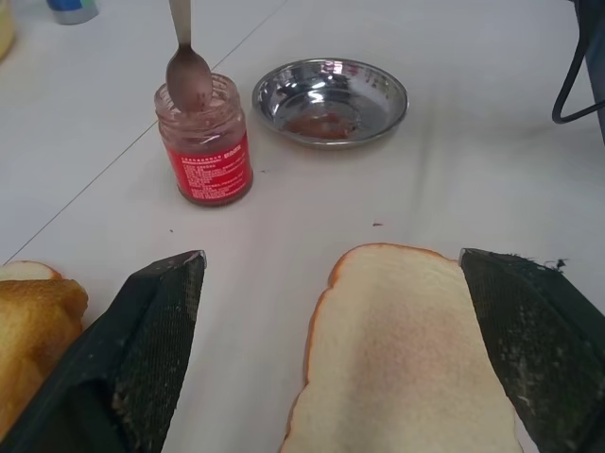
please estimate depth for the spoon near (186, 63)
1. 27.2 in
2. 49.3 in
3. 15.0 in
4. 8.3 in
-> 4. 8.3 in
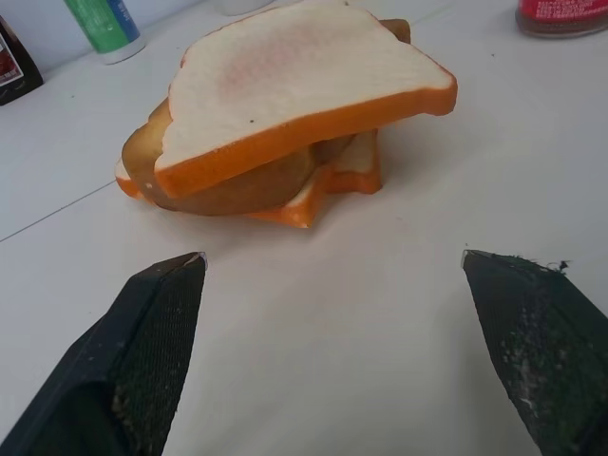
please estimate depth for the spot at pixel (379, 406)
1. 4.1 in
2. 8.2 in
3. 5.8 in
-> 1. 4.1 in
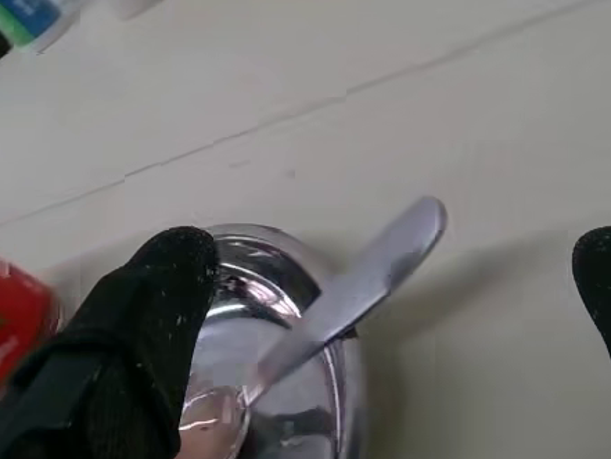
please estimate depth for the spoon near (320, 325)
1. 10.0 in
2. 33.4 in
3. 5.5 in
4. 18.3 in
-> 3. 5.5 in
